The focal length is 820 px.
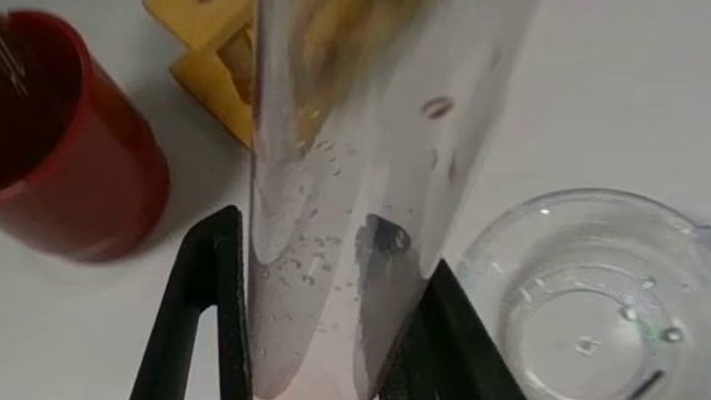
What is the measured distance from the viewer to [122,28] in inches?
16.17

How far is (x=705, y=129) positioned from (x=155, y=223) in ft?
0.737

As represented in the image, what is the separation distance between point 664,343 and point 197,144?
210 millimetres

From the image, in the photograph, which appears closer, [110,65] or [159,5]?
[159,5]

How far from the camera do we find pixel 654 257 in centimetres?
31.7

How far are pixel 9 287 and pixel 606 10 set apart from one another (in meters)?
0.289

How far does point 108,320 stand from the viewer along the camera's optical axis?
0.350 m

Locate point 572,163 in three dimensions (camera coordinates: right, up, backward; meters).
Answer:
(0.083, 0.013, -0.338)

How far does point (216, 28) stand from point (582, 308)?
0.551 ft

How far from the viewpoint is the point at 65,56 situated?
31.4 centimetres

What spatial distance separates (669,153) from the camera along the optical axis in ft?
1.092

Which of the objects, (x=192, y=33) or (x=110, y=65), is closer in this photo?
(x=192, y=33)

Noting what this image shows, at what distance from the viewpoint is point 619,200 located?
0.326m

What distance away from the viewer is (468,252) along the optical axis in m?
0.331

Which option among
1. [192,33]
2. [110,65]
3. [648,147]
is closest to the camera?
[192,33]

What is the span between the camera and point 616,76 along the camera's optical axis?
13.76 inches

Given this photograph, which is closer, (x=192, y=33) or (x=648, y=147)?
(x=192, y=33)

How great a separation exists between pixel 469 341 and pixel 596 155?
0.819ft

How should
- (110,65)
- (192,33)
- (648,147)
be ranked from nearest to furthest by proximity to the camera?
1. (192,33)
2. (648,147)
3. (110,65)

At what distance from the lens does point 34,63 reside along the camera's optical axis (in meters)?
0.323

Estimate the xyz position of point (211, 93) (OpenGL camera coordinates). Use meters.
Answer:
(-0.066, 0.048, -0.367)

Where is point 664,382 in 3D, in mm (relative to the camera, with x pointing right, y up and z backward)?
(107, -65, -300)

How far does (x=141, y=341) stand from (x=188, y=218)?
5.9 centimetres
